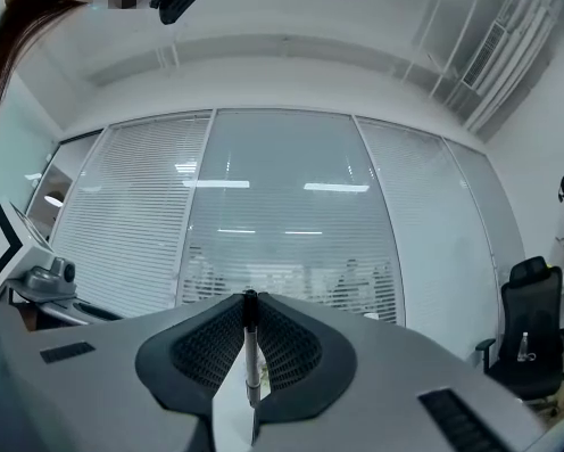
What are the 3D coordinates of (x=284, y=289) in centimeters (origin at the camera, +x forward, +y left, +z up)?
(73.0, -1.6, -27.4)

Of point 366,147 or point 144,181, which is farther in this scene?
point 366,147

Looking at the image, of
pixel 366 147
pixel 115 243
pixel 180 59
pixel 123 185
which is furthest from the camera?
pixel 180 59

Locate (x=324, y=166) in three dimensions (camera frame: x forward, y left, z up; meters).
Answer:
(0.976, -0.258, 0.344)

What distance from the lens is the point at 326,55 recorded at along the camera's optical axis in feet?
4.888

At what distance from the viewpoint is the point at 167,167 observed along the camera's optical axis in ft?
2.832

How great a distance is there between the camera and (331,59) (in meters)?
1.541

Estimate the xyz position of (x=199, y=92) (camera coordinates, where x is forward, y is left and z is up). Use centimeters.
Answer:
(112.9, 69.2, 115.8)

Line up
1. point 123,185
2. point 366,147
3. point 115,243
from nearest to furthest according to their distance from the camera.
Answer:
point 115,243 < point 123,185 < point 366,147

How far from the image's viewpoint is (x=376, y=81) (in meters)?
1.513

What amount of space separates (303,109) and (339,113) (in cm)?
29.6

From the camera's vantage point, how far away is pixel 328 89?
4.233 feet

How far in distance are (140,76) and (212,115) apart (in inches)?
64.21

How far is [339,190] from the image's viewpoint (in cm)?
92.9

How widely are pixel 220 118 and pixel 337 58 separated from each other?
5.795 ft

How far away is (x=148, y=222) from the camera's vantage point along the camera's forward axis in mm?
741

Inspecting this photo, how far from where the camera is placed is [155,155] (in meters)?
0.887

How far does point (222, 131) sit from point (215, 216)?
0.628m

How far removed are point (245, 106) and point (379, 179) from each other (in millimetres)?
1069

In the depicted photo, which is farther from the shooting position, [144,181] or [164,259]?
[144,181]

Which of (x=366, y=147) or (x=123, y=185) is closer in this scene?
(x=123, y=185)

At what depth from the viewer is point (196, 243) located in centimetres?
74.4

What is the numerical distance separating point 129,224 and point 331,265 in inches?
41.86
